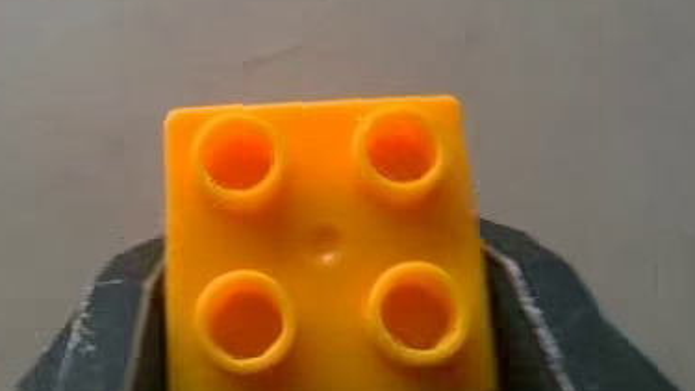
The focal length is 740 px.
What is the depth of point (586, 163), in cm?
11.3
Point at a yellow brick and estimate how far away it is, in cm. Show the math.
Pixel: (321, 251)
Endpoints: (163, 263), (481, 246)
Span in the image = √((481 − 163)² + (263 − 246)²) = 318 px
Physical span ≈ 3.4 cm
Distance from the camera = focal length × physical span / span in the image = 740 × 3.4 / 318 = 7.9 cm
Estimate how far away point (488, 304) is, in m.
0.08
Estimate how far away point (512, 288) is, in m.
0.08
